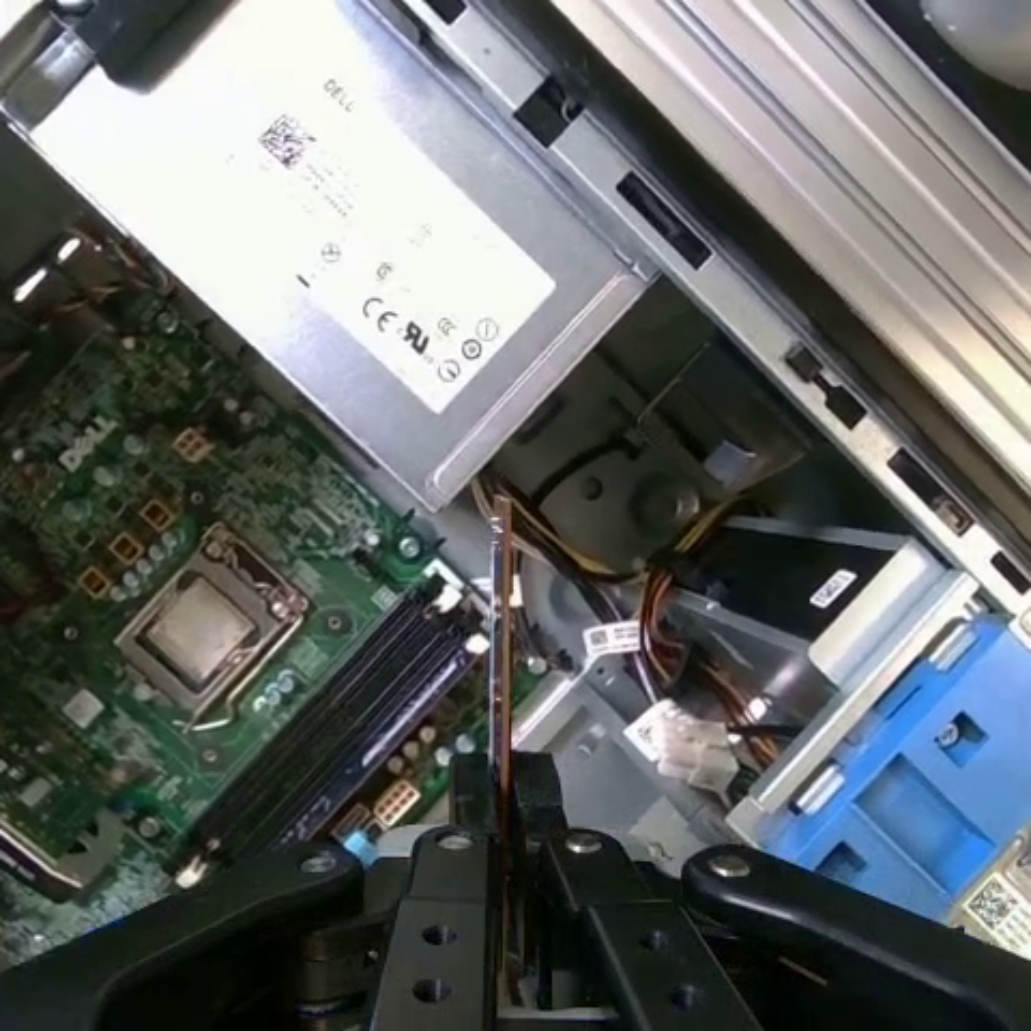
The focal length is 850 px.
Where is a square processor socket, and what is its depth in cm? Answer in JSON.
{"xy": [200, 639], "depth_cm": 34.1}
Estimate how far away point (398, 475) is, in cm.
20.5
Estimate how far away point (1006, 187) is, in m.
0.368
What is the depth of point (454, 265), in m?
0.202
